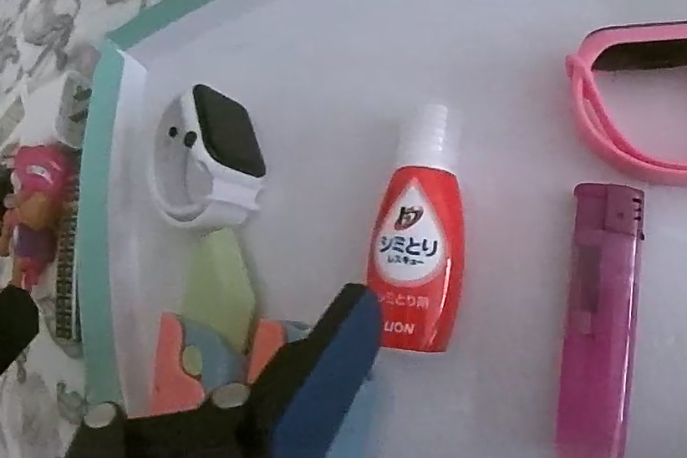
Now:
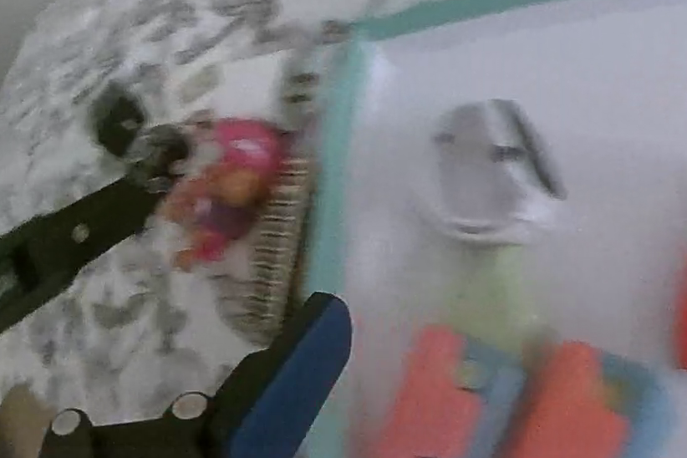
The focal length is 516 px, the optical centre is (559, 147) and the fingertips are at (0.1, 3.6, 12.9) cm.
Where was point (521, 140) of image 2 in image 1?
[199, 122]
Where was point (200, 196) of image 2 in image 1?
[14, 226]
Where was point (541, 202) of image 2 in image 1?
[233, 181]
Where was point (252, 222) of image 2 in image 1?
[56, 241]
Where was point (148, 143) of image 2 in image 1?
out of view
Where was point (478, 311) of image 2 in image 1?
[199, 298]
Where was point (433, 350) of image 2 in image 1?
[166, 342]
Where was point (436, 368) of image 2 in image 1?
[169, 360]
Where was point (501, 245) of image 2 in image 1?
[213, 229]
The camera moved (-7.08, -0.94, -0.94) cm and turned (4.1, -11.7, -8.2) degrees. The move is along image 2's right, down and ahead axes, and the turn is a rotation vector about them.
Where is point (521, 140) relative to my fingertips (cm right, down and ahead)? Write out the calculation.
Same point in image 1: (199, 122)
Lens distortion: too large to triangulate
Depth by eye ≈ 17.1 cm
Right of the camera = (x - centre x) * depth / focal length = (521 - 559) * 17.1 / 516 = -1.3 cm
Down from the camera = (y - centre y) * depth / focal length = (140 - 147) * 17.1 / 516 = -0.2 cm
Offset = (right, down, depth) - fingertips = (-1.3, -0.2, 17.1) - (0.1, 3.6, 12.9) = (-1.4, -3.8, 4.2) cm
Would closing now pinch that exact spot? no
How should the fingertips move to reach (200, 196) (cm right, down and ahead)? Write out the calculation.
Same point in image 1: (14, 226)
Lens distortion: too large to triangulate
Depth by eye ≈ 20.6 cm
Right of the camera ≈ -17.5 cm
Down from the camera ≈ 2.4 cm
Offset = (right, down, depth) - fingertips = (-17.5, 2.4, 20.6) - (0.1, 3.6, 12.9) = (-17.6, -1.2, 7.7) cm
Would closing now pinch that exact spot? no
